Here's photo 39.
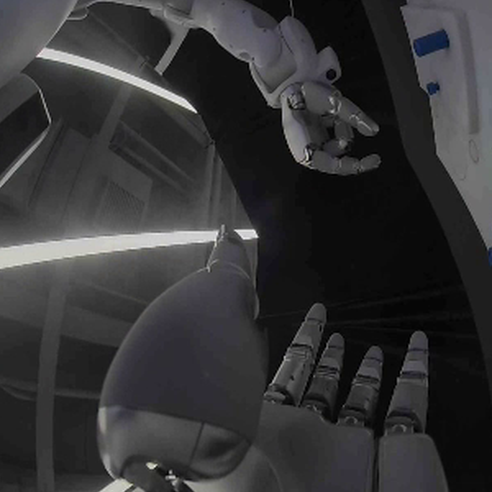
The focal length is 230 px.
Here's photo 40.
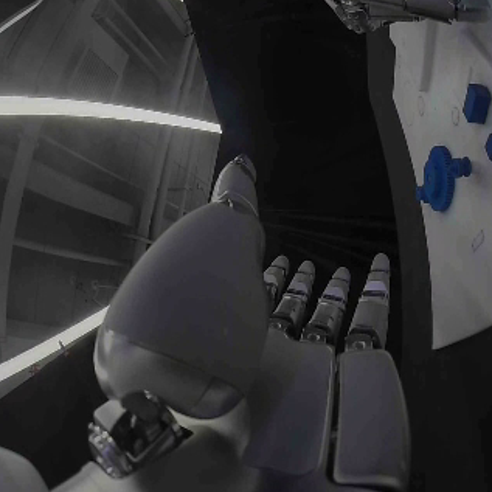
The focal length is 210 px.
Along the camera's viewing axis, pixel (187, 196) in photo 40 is 3.1 meters out.
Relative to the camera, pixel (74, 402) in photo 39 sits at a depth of 1.7 meters.
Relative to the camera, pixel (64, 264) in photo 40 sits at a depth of 2.0 meters.
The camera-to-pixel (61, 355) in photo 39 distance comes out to 1.6 meters.
